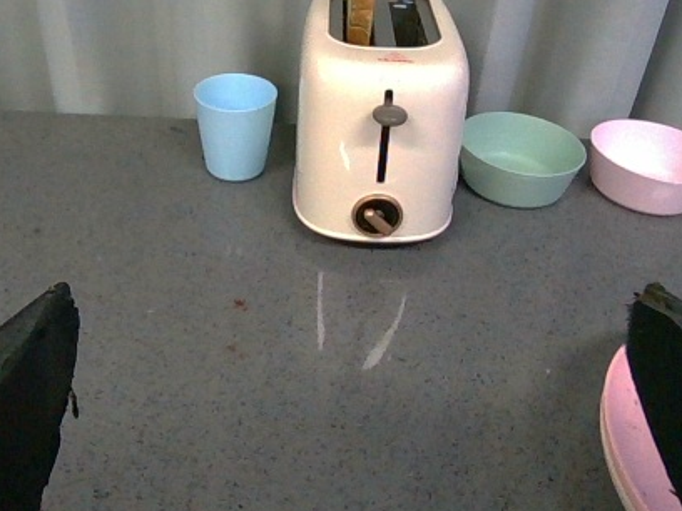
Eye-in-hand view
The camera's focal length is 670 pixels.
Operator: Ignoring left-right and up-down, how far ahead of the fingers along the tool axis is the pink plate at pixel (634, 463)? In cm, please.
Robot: 16.6
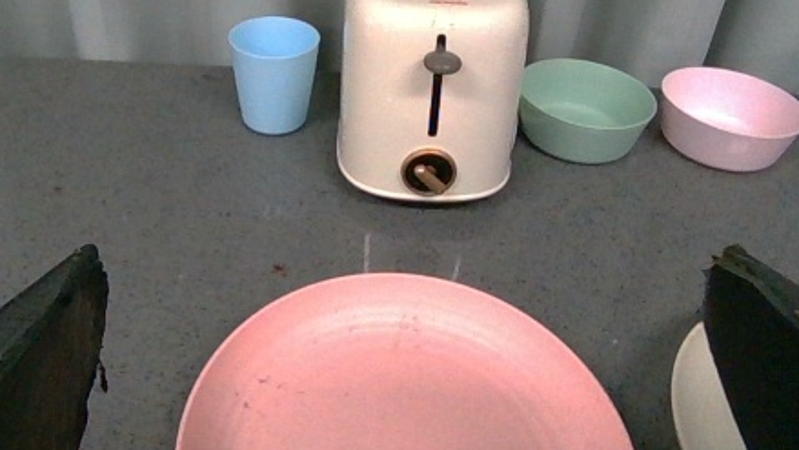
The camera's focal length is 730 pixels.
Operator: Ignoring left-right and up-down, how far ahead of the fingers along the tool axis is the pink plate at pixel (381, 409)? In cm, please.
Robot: 19.6
